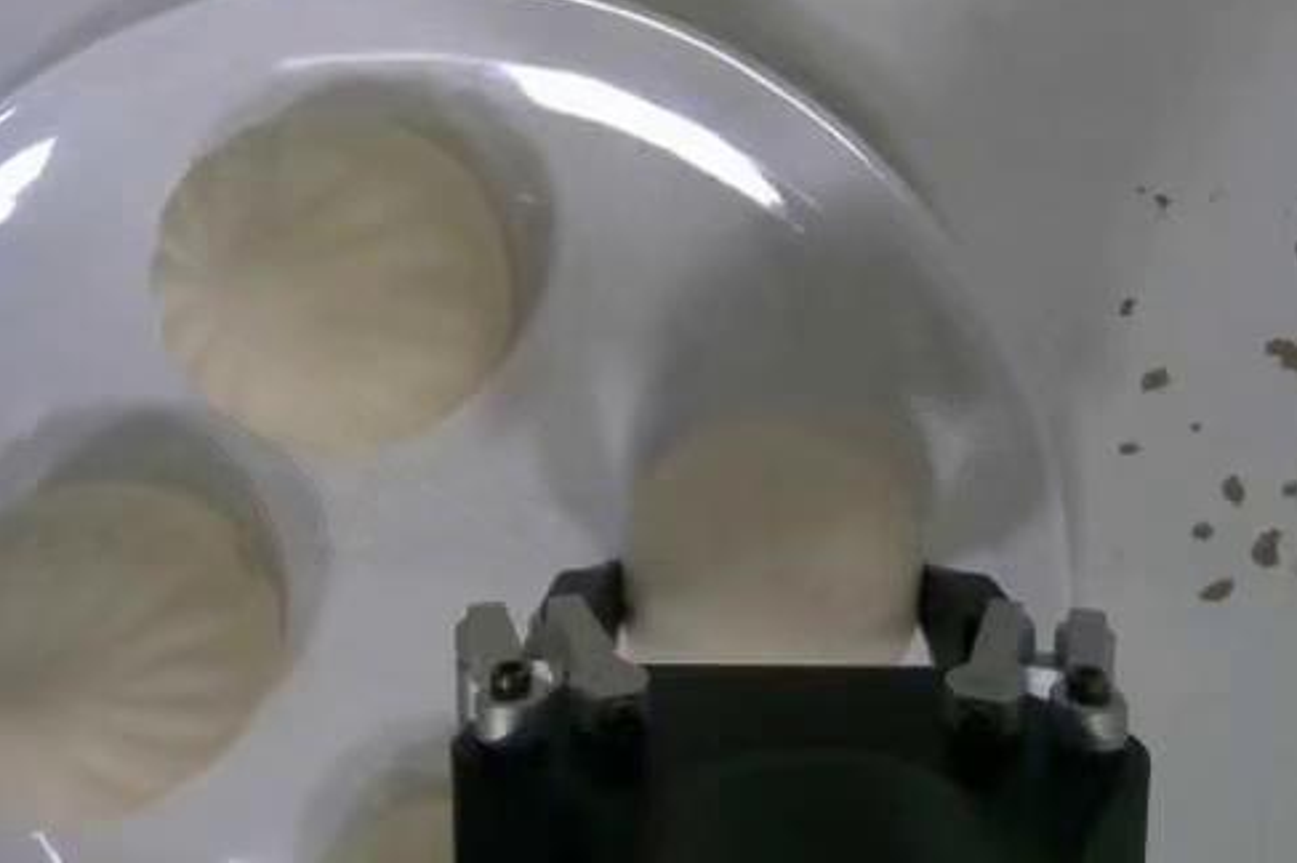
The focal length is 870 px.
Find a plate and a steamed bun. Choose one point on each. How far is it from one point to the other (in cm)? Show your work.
Plate: pixel (752, 286), depth: about 22.2 cm
Steamed bun: pixel (331, 273), depth: about 19.5 cm
Difference in the image plane: about 9.5 cm
Depth difference = 22.2 - 19.5 = 2.7 cm
Total distance = sqrt(difference in the image plane^2 + depth difference^2) = sqrt(9.5^2 + 2.7^2) = 9.9 cm
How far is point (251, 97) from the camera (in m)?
0.205
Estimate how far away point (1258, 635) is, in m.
0.249
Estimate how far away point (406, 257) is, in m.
0.200
